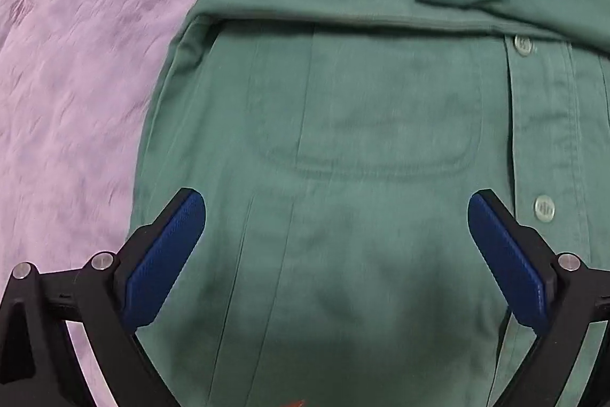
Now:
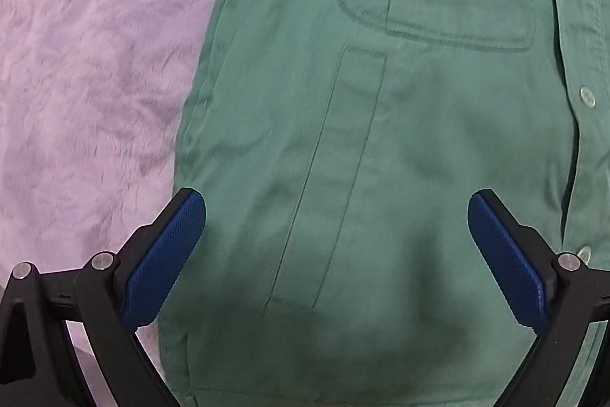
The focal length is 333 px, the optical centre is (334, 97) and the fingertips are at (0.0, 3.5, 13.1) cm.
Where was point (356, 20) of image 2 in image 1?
[266, 162]
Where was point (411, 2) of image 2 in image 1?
[325, 132]
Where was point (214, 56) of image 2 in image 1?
[142, 202]
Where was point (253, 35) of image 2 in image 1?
[170, 182]
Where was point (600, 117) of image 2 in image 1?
[560, 229]
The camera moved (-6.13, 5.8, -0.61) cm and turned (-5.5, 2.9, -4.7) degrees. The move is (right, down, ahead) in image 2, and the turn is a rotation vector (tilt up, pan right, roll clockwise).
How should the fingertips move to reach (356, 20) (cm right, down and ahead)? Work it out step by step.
In image 1: (266, 162)
Lens distortion: small
With the camera's turn undone = (266, 162) rotated by (5.5, -2.9, 4.7) degrees = (245, 123)
Disparity in x = 245 - 356 = -111 px
Pixels from centre = 245 - 334 = -89 px
Depth = (focal length * move right - pixels from centre * move ahead) / disparity = (333 * (-6.13) - (-89) * (-0.61)) / (-111) = (-2041.29 - 54.29) / (-111) = -2095.58 / (-111) = 18.9 cm
Right of the camera = (x - centre x) * depth / focal length = (356 - 334) * 18.9 / 333 = 1.2 cm
Down from the camera = (y - centre y) * depth / focal length = (20 - 97) * 18.9 / 333 = -4.4 cm
From the fingertips = (right, down, depth) - fingertips = (1.2, -4.4, 18.9) - (0.0, 3.5, 13.1) = (1.2, -7.9, 5.8) cm
Would the fingertips close on that exact spot? no
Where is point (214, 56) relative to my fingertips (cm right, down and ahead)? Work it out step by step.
In image 1: (142, 202)
Lens distortion: too large to triangulate
Depth by eye: about 16.9 cm
Right of the camera: about -6.4 cm
Down from the camera: about -2.2 cm
From the fingertips = (right, down, depth) - fingertips = (-6.4, -2.2, 16.9) - (0.0, 3.5, 13.1) = (-6.4, -5.7, 3.8) cm
Would the fingertips close on that exact spot? no
